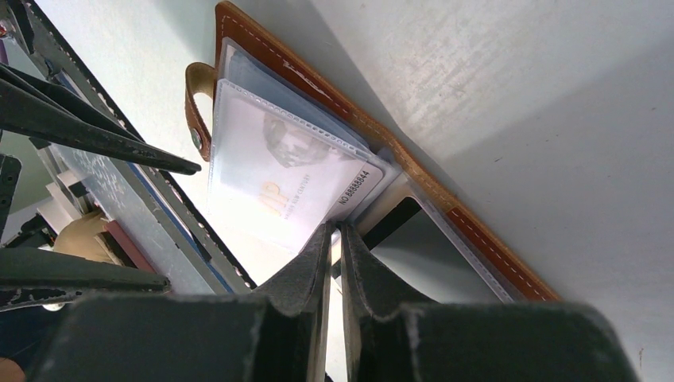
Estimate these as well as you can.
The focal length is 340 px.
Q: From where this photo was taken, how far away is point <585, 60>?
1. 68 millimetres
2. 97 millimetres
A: 1.
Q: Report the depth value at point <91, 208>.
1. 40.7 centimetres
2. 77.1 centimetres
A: 2.
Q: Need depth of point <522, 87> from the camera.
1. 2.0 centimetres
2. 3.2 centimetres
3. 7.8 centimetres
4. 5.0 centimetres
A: 3.
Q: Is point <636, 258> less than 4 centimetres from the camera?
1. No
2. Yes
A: 1.
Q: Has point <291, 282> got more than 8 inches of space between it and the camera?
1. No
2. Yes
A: 1.
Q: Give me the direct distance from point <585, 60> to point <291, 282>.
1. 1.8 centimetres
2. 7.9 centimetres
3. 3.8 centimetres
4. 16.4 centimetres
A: 2.
